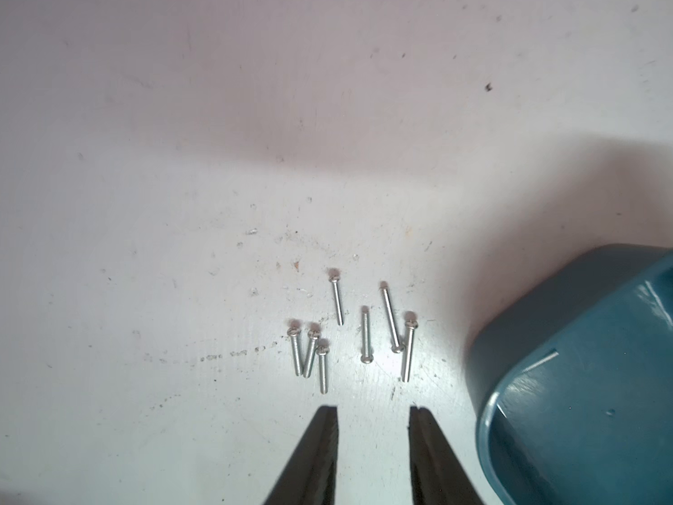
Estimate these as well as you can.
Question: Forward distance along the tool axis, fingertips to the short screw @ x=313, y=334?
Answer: About 99 millimeters.

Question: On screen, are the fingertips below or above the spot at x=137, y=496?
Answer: Above.

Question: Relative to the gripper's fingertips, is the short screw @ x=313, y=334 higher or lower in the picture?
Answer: Higher.

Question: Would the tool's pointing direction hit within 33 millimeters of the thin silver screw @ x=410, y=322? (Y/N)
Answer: N.

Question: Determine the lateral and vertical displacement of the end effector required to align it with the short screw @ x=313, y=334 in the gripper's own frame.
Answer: Left: 38 millimeters, down: 51 millimeters.

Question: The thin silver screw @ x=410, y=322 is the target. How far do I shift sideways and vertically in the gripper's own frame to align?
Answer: Right: 27 millimeters, down: 43 millimeters.

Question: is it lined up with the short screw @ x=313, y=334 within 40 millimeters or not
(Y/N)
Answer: N.

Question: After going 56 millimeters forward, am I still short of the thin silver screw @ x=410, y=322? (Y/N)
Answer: Y.

